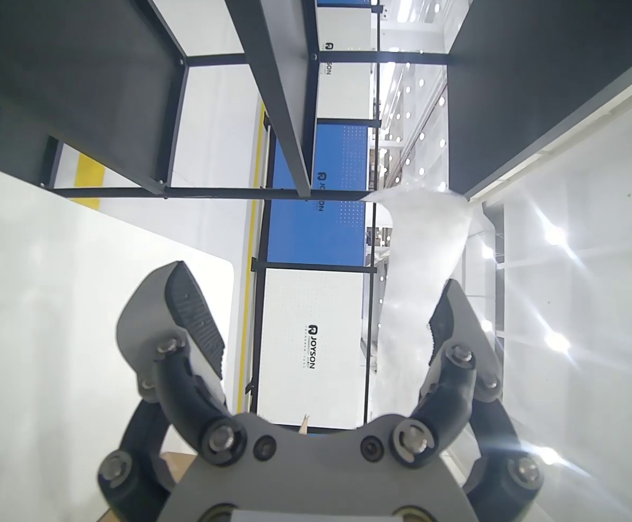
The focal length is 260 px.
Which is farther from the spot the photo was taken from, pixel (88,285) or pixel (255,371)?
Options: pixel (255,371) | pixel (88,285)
pixel (255,371)
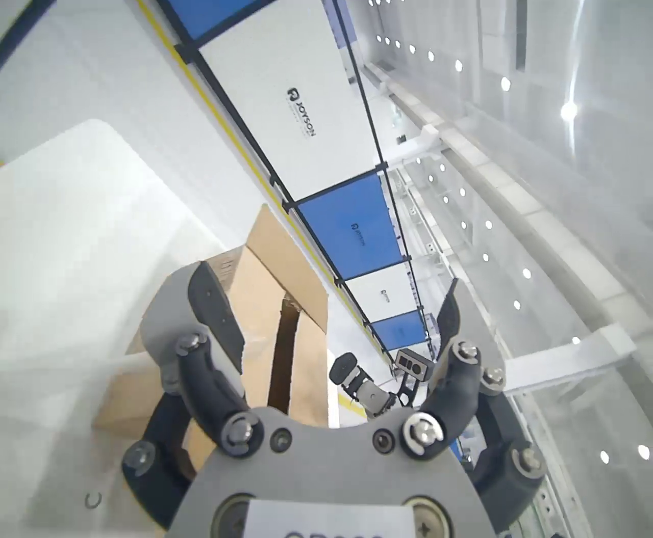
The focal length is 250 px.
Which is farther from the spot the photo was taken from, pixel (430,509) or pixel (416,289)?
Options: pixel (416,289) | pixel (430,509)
pixel (416,289)
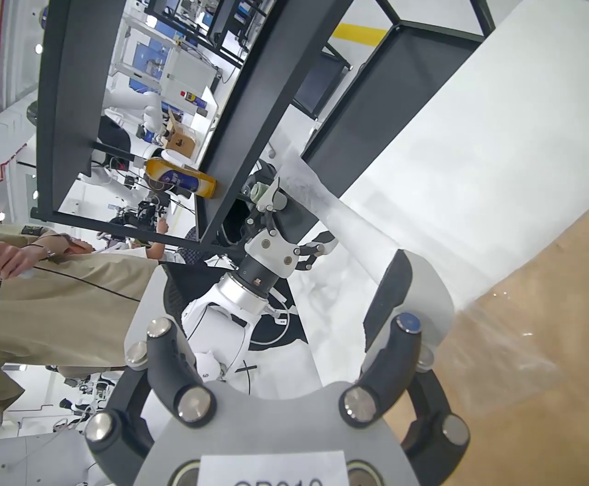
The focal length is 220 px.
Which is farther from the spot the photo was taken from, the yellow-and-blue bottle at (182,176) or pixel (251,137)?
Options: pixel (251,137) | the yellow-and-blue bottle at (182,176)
the yellow-and-blue bottle at (182,176)
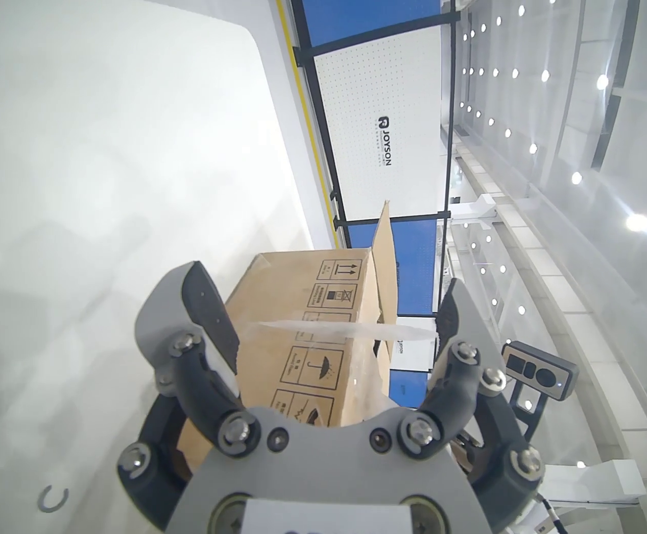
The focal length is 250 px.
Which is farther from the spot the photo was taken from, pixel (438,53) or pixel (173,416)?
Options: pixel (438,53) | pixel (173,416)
pixel (438,53)
